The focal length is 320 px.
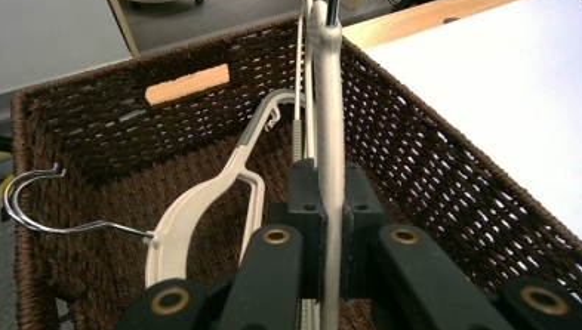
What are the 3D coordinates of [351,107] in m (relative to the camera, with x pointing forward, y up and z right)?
(0.316, 0.057, 0.059)

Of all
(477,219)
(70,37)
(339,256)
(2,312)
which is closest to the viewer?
(339,256)

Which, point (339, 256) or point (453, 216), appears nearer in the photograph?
point (339, 256)

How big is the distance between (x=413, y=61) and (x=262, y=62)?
0.27m

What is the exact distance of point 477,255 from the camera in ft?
0.78

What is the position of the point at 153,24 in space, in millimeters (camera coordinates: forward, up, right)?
(1627, 716, -701)

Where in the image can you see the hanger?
[329, 101]

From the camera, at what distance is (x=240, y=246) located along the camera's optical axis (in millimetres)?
288

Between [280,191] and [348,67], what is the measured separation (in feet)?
0.44

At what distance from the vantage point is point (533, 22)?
55.7 cm

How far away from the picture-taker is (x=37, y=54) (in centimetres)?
113.2

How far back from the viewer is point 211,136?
0.35 metres

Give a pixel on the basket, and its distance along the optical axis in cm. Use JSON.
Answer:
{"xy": [449, 173], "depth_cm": 23.2}

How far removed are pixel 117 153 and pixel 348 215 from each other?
29.3 centimetres

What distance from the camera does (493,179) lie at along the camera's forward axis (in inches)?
7.91

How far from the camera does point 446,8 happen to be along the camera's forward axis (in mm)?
617

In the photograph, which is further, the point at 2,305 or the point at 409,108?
the point at 2,305

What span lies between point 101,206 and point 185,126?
111mm

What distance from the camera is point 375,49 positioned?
0.49 meters
